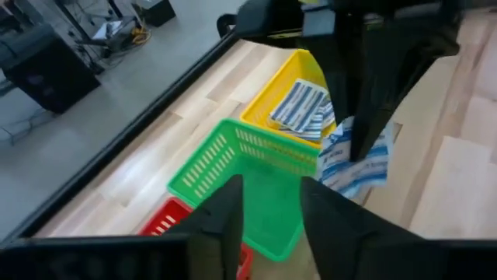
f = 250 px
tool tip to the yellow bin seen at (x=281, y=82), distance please 267 millimeters
